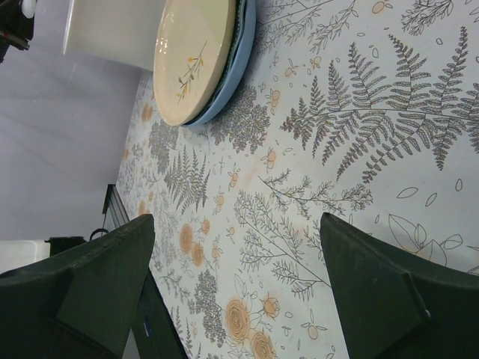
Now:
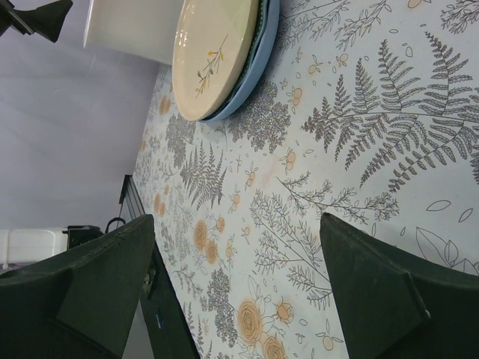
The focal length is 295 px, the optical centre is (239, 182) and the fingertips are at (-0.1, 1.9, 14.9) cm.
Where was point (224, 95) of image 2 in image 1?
[205, 99]
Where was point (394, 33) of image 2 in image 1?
[362, 36]
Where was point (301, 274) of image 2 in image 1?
[285, 268]
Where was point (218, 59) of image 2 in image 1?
[199, 65]
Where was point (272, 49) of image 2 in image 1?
[250, 54]
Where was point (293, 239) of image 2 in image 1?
[276, 235]
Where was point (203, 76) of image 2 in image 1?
[184, 82]
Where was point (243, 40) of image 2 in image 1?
[221, 46]
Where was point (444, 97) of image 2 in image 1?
[407, 93]
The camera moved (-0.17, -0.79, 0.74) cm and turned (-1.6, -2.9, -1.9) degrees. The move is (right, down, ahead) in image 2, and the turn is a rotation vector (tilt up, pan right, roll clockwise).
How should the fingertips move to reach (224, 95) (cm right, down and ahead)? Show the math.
Match in image 1: (205, 99)
Lens distortion: small
Without the rotation = (205, 99) rotated by (1.6, 2.9, 1.9) degrees = (223, 90)
Disparity in y = 90 - 95 = -5 px, too small to triangulate
Depth: about 31.1 cm
Right of the camera = (x - centre x) * depth / focal length = (224 - 239) * 31.1 / 295 = -1.6 cm
Down from the camera = (y - centre y) * depth / focal length = (95 - 182) * 31.1 / 295 = -9.2 cm
Offset = (right, down, depth) - fingertips = (-1.6, -9.2, 31.1) - (-0.1, 1.9, 14.9) = (-1.5, -11.1, 16.2) cm
Would closing now pinch that exact spot? no
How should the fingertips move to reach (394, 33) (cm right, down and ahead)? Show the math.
Match in image 1: (362, 36)
Lens distortion: small
Without the rotation = (362, 36) rotated by (1.6, 2.9, 1.9) degrees = (387, 27)
Disparity in x = 387 - 394 = -7 px, too small to triangulate
Depth: about 19.5 cm
Right of the camera: about 10.4 cm
Down from the camera: about -10.0 cm
Offset = (right, down, depth) - fingertips = (10.4, -10.0, 19.5) - (-0.1, 1.9, 14.9) = (10.5, -11.9, 4.6) cm
Would closing now pinch that exact spot? no
